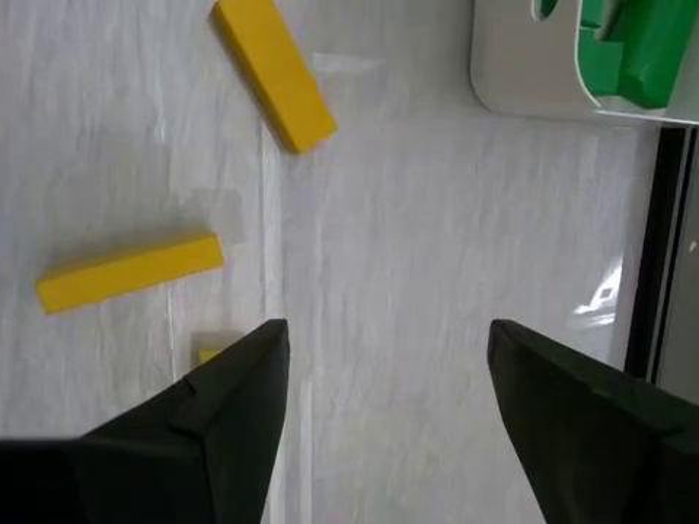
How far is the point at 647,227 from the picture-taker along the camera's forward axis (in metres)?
0.371

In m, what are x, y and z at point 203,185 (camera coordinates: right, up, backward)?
(-0.072, 0.038, -0.231)

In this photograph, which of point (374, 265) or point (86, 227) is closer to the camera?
point (86, 227)

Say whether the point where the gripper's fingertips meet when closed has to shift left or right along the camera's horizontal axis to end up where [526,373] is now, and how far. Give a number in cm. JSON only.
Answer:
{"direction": "right", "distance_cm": 2.5}

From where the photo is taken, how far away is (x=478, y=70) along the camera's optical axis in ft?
0.892

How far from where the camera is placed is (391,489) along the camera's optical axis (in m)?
0.313

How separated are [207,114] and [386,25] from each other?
0.358 feet

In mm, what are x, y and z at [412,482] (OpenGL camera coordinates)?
(42, -148, -319)

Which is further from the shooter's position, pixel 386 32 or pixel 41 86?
pixel 386 32

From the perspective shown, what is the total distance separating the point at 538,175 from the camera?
12.49 inches

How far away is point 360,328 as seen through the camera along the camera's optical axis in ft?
0.925

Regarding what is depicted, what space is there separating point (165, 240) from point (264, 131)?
0.241 feet

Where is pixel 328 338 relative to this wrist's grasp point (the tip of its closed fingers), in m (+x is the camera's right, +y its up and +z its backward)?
(-0.020, -0.025, -0.165)

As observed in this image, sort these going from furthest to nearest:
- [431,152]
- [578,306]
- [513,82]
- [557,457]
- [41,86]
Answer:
1. [578,306]
2. [431,152]
3. [513,82]
4. [41,86]
5. [557,457]

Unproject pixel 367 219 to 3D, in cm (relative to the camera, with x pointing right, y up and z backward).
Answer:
(1.0, 2.4, -27.1)

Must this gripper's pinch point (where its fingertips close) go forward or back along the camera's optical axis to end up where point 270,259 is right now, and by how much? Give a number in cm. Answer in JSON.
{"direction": "forward", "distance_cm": 14.2}

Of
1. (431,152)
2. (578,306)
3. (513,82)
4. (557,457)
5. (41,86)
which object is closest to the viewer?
(557,457)

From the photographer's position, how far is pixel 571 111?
246 millimetres

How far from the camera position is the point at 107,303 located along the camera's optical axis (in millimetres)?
222

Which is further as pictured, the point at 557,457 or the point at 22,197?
the point at 22,197

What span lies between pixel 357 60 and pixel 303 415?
20.1cm

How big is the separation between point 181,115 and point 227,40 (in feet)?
0.135

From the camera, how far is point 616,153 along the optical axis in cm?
34.4

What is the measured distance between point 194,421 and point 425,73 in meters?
0.253

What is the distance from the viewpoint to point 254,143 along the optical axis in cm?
23.8

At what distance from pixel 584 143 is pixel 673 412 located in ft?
1.006

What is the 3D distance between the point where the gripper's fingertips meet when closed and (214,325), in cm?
15.8
